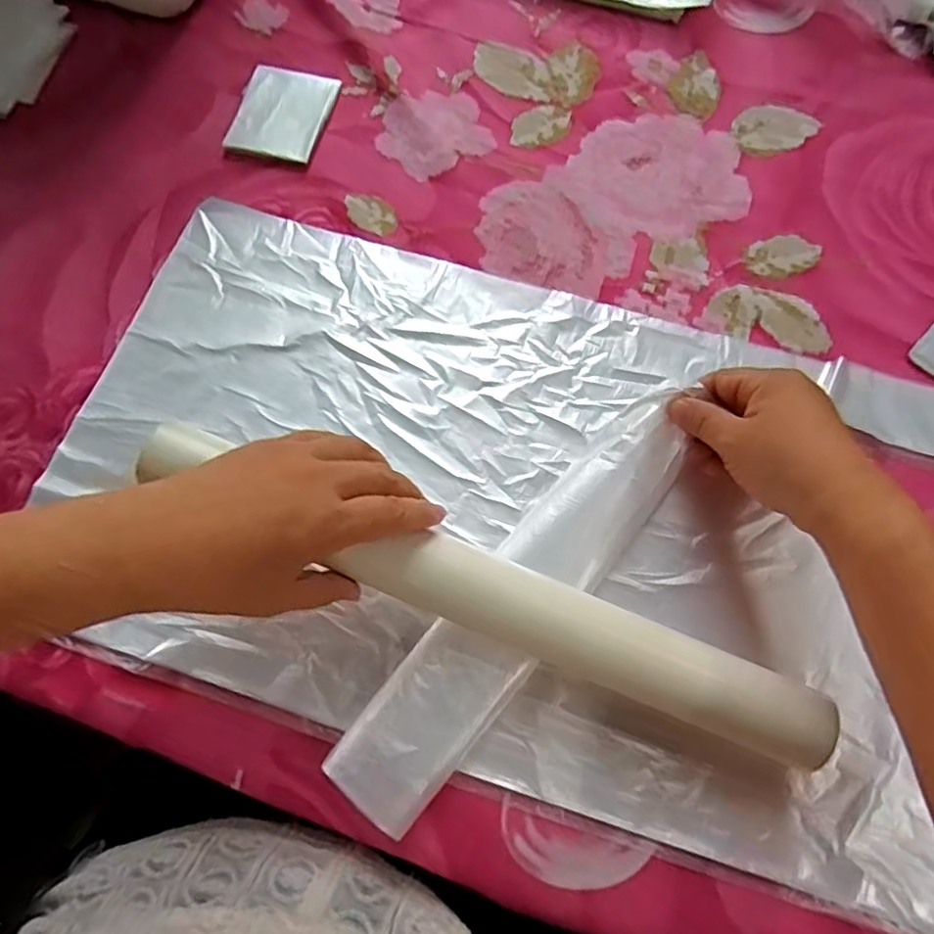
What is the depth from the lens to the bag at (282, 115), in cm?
46.7
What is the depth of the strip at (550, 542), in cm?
34.1
